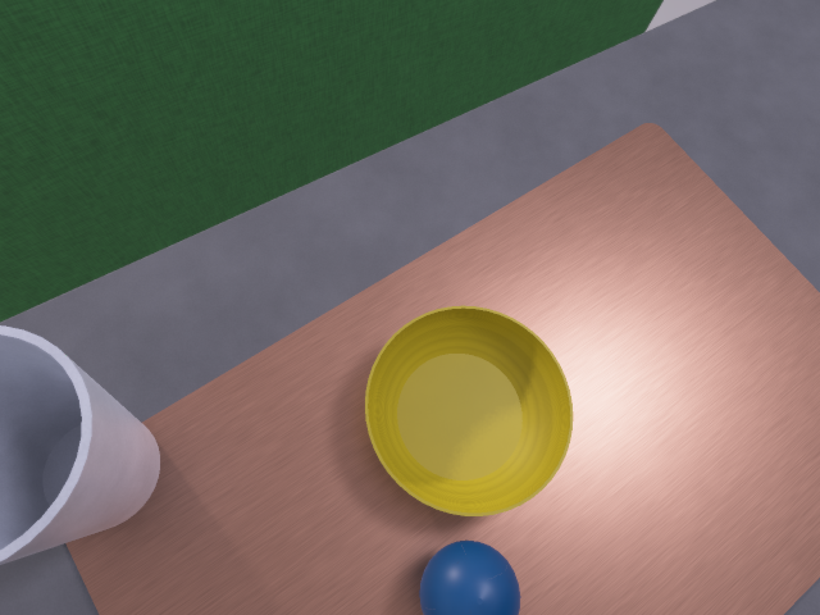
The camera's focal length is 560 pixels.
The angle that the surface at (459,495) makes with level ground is 53°.
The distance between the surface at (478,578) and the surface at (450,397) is 8.9 cm.
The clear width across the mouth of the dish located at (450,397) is 9.5 cm.
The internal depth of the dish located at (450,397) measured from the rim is 2.8 cm.
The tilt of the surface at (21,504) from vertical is 7°.
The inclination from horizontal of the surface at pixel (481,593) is 8°.
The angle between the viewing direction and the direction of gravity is 21°.
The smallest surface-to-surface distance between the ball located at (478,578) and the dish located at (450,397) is 1.1 cm.
